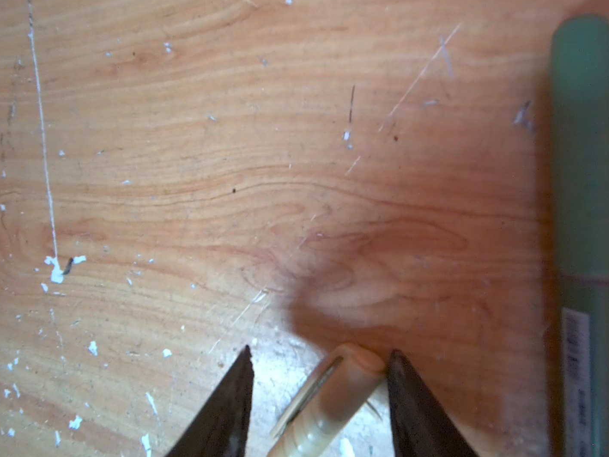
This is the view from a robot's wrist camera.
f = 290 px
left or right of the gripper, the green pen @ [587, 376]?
right
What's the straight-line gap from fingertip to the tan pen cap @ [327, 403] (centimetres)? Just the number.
1.1
